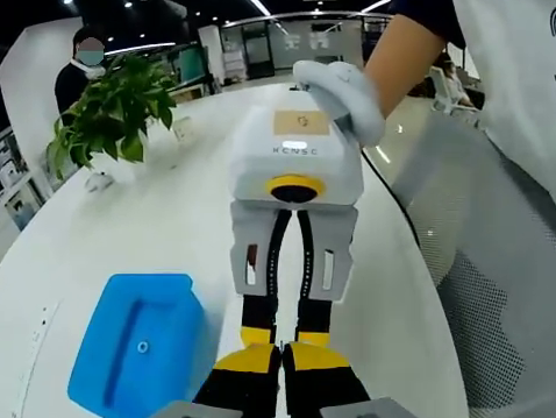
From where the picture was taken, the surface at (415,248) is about 0.29 meters away.
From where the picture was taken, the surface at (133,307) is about 0.26 meters away.
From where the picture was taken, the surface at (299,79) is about 0.12 meters away.
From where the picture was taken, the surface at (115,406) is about 0.15 meters away.
